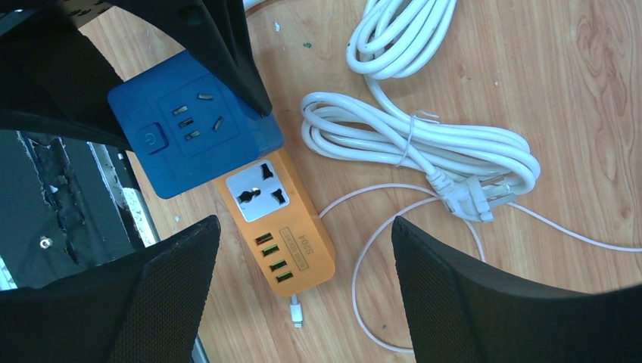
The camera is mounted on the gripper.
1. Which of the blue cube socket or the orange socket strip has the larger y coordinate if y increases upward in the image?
the blue cube socket
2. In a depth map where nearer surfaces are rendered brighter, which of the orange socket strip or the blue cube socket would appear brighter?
the blue cube socket
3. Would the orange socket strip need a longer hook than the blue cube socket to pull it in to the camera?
yes
